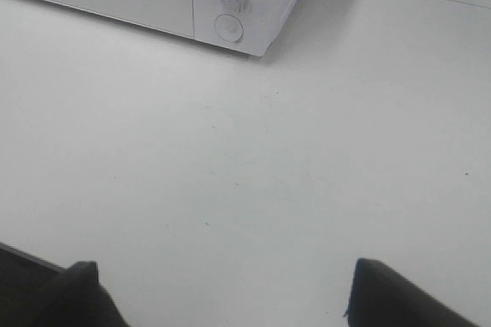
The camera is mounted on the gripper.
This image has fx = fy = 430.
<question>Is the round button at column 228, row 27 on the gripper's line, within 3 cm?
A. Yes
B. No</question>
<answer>B. No</answer>
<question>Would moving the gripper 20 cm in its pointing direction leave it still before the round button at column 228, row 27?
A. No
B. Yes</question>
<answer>B. Yes</answer>
